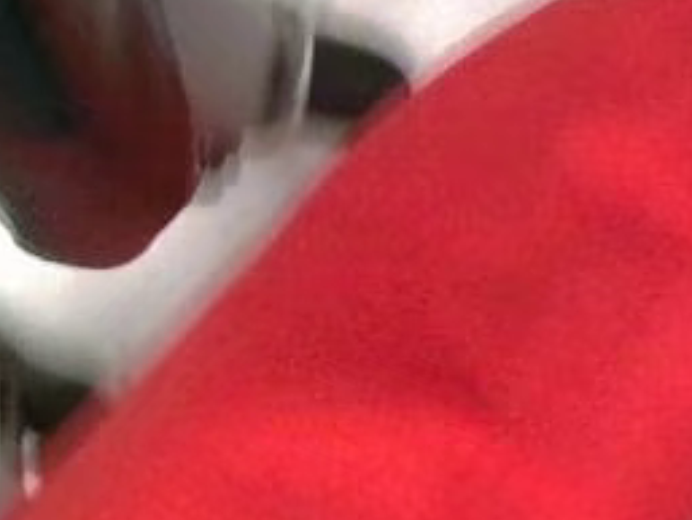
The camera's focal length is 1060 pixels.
**Question:** Estimate depth: the spot at pixel <582, 184>. (in millimetres) Roughly is fine.
**Answer:** About 150 mm.

**Question:** What distance separates the spot at pixel <160, 63> from the camera? (in millimetres) Roughly is fine.
**Answer:** About 90 mm.

**Question:** Say how much deeper the spot at pixel <383, 47> sits than the spot at pixel <582, 321>. (in millimetres) Roughly is fine.
**Answer:** About 534 mm.

**Question:** Distance of the spot at pixel <655, 133> from the lens? (in millimetres) Roughly is fine.
**Answer:** About 148 mm.

**Question:** I'd like to know the distance between the spot at pixel <655, 133> and the spot at pixel <582, 184>. (in millimetres) Roughly is fine.
**Answer:** About 13 mm.

**Question:** Roughly how far is the spot at pixel <383, 47> from the spot at pixel <36, 219> in the actual scene? (in millimetres) Roughly is fine.
**Answer:** About 614 mm.

**Question:** Compute the depth of the spot at pixel <36, 219> in camera coordinates. (in millimetres) Roughly is fine.
**Answer:** About 89 mm.

